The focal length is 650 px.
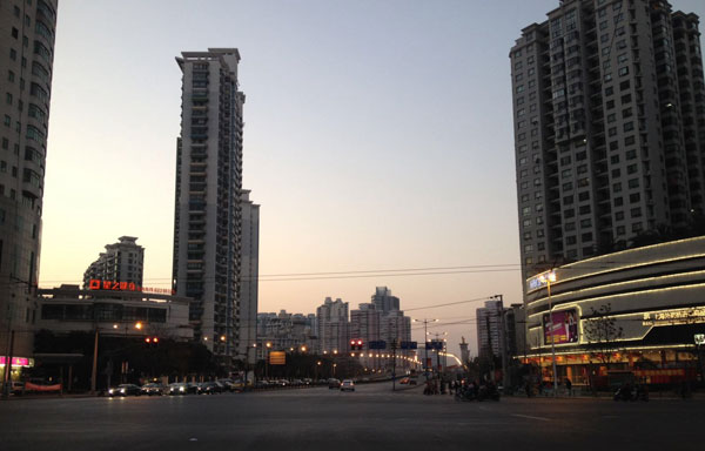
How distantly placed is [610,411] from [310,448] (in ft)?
63.0

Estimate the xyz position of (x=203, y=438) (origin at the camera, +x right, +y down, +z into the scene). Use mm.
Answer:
(-3972, 5700, 17328)

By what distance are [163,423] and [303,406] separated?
14.4 metres

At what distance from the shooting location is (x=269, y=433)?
18719 millimetres

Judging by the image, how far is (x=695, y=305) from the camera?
260ft

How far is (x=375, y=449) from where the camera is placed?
1464 centimetres

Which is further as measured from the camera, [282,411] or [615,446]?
[282,411]

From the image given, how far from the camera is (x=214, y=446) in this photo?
605 inches

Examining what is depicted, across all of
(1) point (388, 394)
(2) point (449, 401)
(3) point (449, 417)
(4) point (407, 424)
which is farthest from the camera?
(1) point (388, 394)

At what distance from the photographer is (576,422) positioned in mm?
22062

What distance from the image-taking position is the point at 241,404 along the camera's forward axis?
4056 centimetres

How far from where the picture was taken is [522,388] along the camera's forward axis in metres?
71.1

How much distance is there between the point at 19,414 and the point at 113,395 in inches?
1617

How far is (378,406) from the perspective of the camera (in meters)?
36.6

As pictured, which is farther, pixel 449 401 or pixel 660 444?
pixel 449 401

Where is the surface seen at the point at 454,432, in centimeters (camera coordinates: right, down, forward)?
(291, 594, 1858)

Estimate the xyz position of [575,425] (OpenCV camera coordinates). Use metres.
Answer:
(7.05, 6.34, 20.53)

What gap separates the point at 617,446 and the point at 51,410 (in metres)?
29.1

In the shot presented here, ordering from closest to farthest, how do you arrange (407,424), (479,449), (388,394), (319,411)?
(479,449) < (407,424) < (319,411) < (388,394)

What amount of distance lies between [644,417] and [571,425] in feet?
19.7

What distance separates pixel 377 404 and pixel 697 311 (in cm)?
5495

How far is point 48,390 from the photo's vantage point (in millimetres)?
78562

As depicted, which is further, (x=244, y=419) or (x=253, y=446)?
(x=244, y=419)
